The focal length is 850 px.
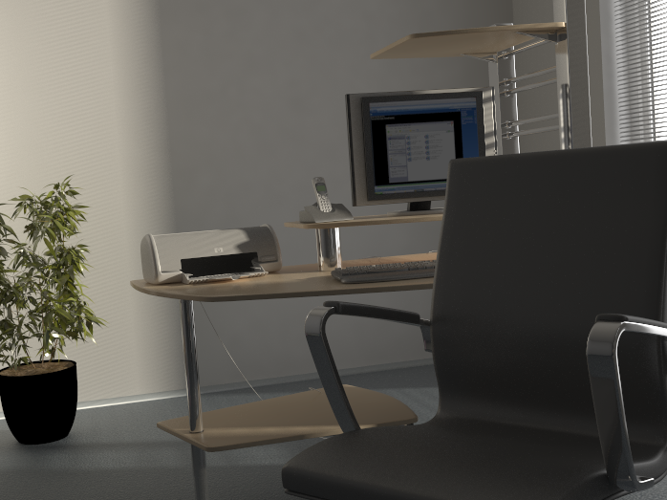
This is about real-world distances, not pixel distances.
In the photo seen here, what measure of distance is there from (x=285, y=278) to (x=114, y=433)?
151 cm

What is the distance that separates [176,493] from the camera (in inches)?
113

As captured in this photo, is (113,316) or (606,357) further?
(113,316)

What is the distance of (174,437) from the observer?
3.55 metres

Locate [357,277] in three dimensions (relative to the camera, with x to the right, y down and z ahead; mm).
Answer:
(67, 77, 2365)

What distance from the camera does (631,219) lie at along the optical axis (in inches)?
62.9

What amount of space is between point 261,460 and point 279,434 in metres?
0.71

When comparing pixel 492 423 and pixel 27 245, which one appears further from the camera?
pixel 27 245

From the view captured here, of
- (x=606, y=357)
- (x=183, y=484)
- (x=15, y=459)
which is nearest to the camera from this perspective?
(x=606, y=357)

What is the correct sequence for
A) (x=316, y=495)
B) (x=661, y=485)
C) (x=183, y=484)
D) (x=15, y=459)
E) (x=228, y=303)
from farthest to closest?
(x=228, y=303)
(x=15, y=459)
(x=183, y=484)
(x=661, y=485)
(x=316, y=495)

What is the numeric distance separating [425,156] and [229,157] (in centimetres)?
167

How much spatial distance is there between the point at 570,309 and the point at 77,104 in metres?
3.10

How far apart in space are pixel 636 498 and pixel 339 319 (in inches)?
84.5

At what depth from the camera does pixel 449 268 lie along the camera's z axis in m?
1.81

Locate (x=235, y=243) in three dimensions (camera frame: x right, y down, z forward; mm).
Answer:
(-321, -22, 2764)

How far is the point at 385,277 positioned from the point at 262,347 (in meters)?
2.17

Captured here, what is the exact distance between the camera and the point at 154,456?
3.31m

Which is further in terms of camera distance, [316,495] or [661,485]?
[661,485]

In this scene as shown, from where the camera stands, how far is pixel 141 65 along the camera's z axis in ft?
13.6

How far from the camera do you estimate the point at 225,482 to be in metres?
2.96

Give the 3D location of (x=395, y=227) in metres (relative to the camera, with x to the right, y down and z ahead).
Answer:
(0.33, -0.12, 4.59)

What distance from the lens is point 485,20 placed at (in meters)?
4.68

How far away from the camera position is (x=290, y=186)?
174 inches
